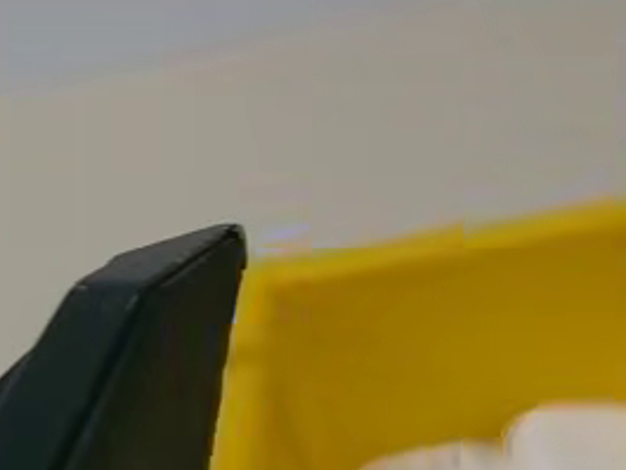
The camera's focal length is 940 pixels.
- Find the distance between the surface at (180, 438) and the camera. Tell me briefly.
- It's roughly 8.2 centimetres from the lens.
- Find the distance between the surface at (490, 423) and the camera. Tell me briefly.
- It's roughly 22.2 centimetres from the lens.
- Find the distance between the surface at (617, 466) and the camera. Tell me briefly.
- It's roughly 20.2 centimetres from the lens.
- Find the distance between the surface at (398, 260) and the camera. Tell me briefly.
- It's roughly 20.7 centimetres from the lens.
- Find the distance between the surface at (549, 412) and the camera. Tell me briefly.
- It's roughly 21.5 centimetres from the lens.
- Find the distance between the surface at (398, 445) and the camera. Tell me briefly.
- It's roughly 22.6 centimetres from the lens.
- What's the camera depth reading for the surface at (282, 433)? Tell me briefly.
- Close to 21.4 centimetres.
